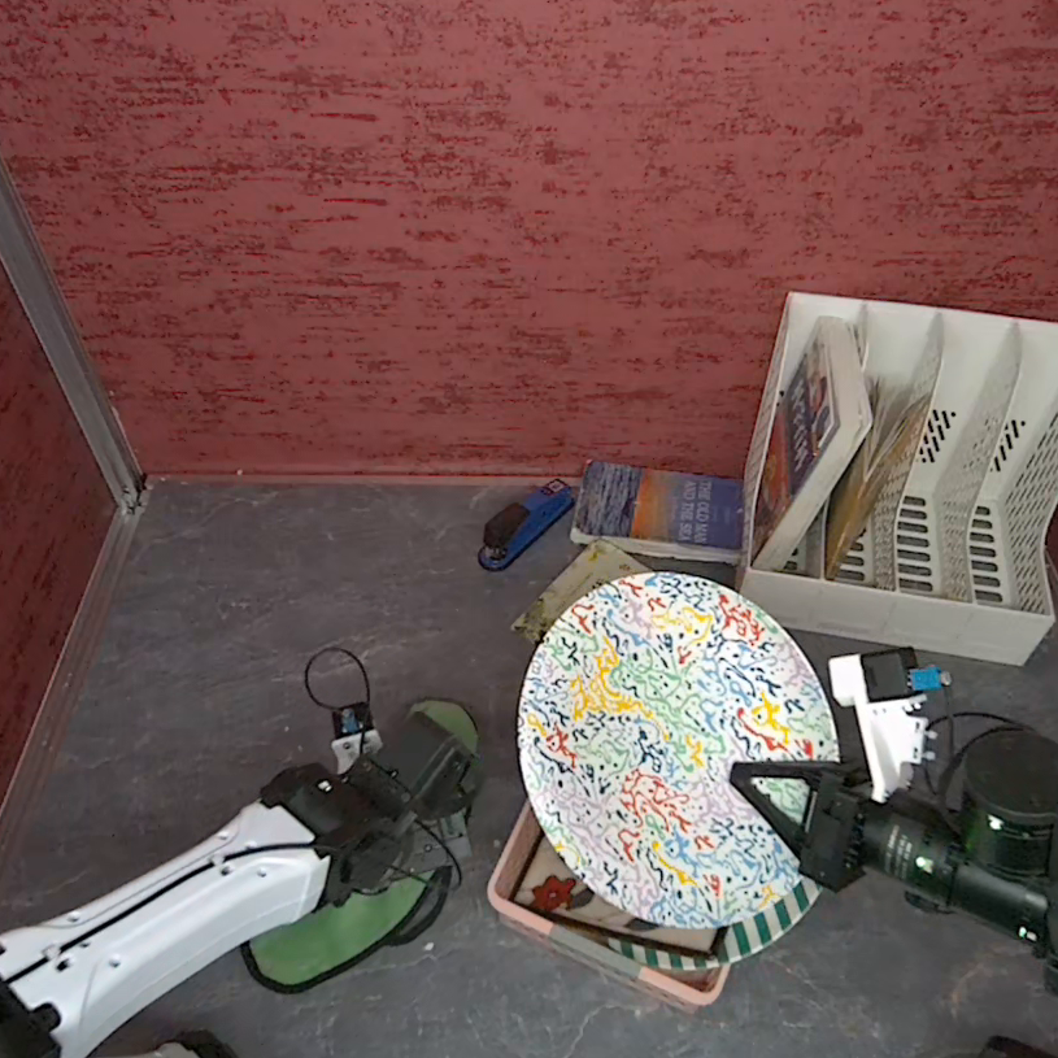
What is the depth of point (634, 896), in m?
0.693
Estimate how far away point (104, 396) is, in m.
1.145
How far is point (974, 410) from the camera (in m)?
1.117
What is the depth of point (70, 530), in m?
1.140
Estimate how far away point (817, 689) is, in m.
0.612
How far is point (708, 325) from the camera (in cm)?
108.3
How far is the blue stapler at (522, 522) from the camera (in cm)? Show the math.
Actual span ≈ 15.6 cm
Edge pixels: (479, 566), (566, 479)
Apparent span = √((566 - 479)² + (566 - 479)²) = 123 px
Focal length ≈ 940 px
Depth = focal length · actual span / apparent span = 940 · 15.6 / 123 = 119.2 cm
